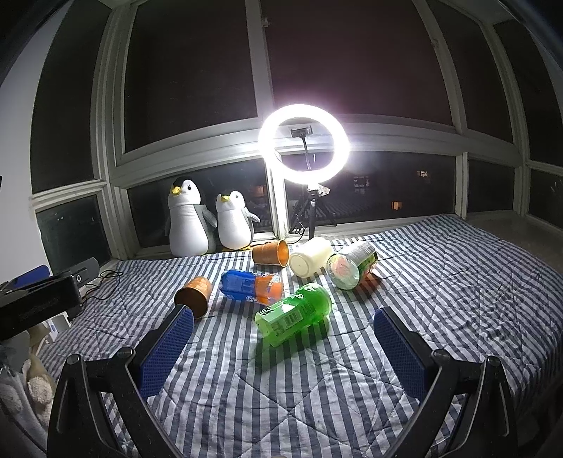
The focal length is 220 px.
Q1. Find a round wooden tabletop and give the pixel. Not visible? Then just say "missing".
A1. missing

Q2. What's the distance from my viewpoint to pixel <401, 250>? (Unit: cm)
A2. 58.2

Q3. Farther one, pixel <225, 357> or pixel <209, 380>?
A3. pixel <225, 357>

